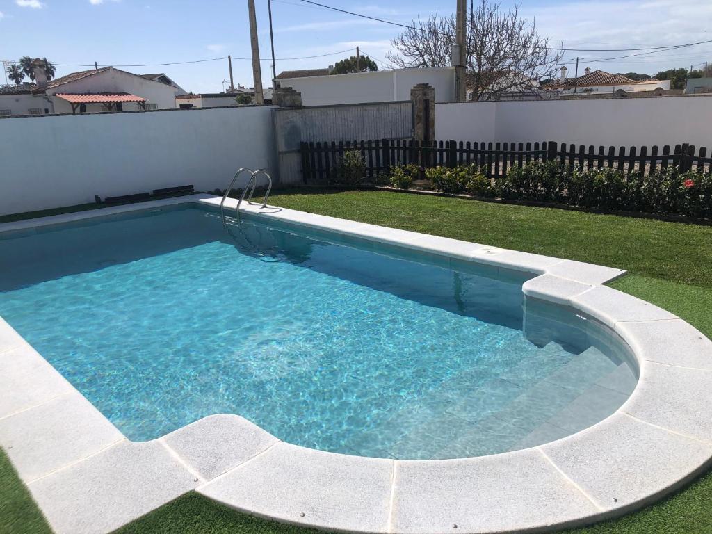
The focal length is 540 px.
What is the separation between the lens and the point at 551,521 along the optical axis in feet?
9.00

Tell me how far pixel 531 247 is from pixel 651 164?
3.57 metres

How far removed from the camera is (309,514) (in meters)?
2.86

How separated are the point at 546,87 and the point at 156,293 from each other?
129 feet

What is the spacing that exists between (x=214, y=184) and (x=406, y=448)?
12199mm

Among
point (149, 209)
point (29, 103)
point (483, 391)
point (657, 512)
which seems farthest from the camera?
point (29, 103)

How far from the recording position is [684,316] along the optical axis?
16.7 ft

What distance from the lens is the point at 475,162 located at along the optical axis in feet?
40.0

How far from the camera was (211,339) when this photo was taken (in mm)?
6133

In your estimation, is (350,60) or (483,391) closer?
(483,391)

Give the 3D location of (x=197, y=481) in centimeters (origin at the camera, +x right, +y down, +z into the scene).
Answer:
(-93, 126, 317)

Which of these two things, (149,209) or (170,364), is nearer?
(170,364)

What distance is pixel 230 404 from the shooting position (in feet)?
15.8

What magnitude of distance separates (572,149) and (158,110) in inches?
396

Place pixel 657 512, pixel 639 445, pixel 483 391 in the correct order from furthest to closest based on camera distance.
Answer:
1. pixel 483 391
2. pixel 639 445
3. pixel 657 512

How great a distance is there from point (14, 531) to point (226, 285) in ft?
17.1

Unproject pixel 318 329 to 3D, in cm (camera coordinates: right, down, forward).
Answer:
(-43, 73, 620)

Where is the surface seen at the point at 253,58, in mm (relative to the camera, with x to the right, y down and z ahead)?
(-3924, -7994, 20547)

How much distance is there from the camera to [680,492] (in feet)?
9.66

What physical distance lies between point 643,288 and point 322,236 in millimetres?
5358

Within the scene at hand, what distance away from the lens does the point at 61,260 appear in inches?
375

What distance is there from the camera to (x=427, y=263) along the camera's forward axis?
25.8 ft

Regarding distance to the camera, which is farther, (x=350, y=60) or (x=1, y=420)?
(x=350, y=60)
